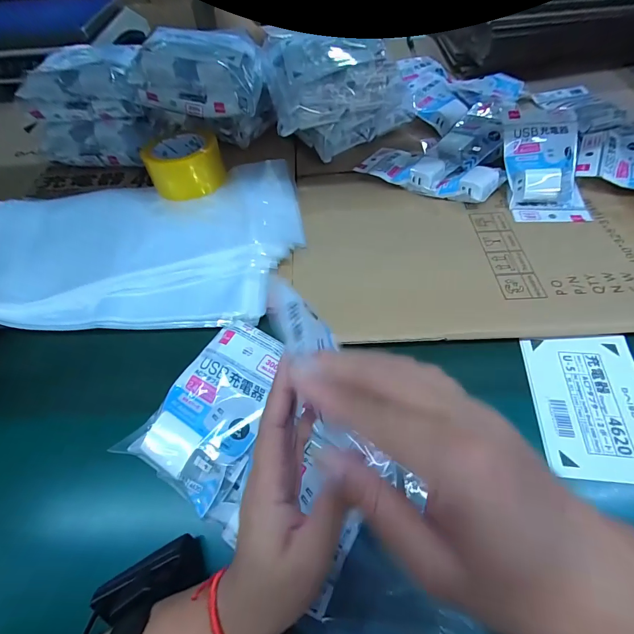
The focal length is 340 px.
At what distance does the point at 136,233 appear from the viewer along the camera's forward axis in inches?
18.36

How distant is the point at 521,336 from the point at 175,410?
1.174 ft

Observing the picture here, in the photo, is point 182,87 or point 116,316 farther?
point 182,87

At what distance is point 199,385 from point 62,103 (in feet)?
1.624

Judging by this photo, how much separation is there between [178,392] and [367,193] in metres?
0.379

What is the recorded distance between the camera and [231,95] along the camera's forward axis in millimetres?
489

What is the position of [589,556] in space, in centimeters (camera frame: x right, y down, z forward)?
(9.0, 7.9, 11.3)

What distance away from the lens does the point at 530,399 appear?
337 millimetres

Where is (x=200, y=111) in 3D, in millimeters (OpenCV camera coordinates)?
(-171, -300, 496)

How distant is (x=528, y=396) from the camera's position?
13.33 inches

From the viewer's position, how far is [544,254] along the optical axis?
410 millimetres

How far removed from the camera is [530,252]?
41.4cm

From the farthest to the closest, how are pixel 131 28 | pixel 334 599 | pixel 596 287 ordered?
pixel 131 28 > pixel 596 287 > pixel 334 599

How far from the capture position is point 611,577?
11.2 cm

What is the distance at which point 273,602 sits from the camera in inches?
7.32

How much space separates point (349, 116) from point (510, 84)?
12.31 inches

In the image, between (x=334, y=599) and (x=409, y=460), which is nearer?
(x=409, y=460)

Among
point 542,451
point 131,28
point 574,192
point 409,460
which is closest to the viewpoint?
point 409,460

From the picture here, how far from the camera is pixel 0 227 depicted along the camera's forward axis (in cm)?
45.7

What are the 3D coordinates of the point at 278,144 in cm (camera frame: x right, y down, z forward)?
(-6.4, -28.5, 56.3)

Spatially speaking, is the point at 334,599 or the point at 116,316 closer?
the point at 334,599

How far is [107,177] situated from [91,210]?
90 millimetres

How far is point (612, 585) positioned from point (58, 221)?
0.638m
